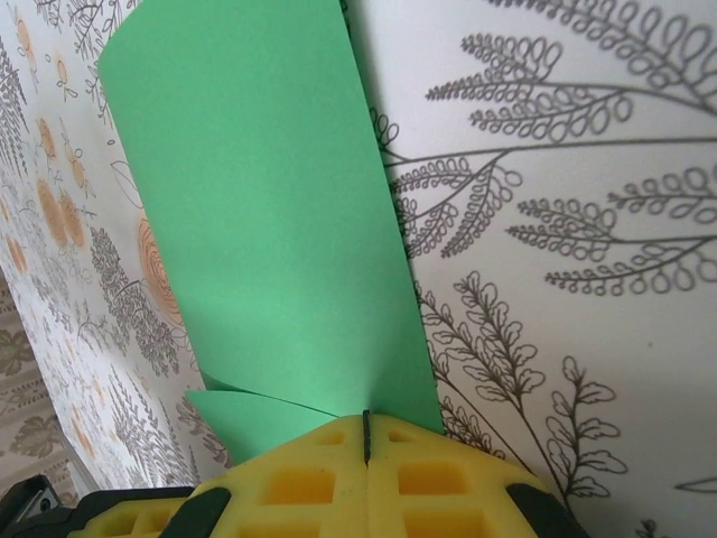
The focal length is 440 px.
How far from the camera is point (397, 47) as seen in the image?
63 mm

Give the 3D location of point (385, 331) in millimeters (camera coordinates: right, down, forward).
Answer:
(4, 12, 82)

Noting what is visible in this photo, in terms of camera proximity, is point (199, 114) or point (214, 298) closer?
point (199, 114)

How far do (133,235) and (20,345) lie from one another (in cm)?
61.0

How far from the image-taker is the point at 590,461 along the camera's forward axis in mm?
61

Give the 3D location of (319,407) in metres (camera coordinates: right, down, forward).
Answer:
(-0.010, 0.034, 0.106)

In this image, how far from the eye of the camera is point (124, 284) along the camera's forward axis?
0.618ft

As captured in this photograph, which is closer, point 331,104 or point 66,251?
point 331,104

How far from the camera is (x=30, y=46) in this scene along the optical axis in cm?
18.1

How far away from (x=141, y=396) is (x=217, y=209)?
0.161m

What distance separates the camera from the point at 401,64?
2.49 inches

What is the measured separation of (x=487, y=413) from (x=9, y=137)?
322mm

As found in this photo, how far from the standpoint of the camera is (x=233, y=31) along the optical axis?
0.282 ft

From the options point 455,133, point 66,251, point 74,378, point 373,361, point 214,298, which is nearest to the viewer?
point 455,133

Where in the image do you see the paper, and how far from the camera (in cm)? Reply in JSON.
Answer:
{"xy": [269, 224], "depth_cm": 9.7}

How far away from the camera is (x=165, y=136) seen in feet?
0.394

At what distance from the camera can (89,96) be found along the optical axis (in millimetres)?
153

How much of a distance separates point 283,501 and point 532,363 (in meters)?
0.045
